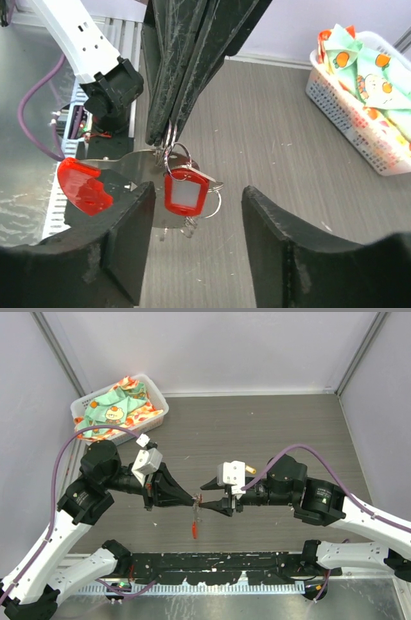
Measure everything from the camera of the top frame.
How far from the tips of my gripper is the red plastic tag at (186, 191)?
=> 0.6 centimeters.
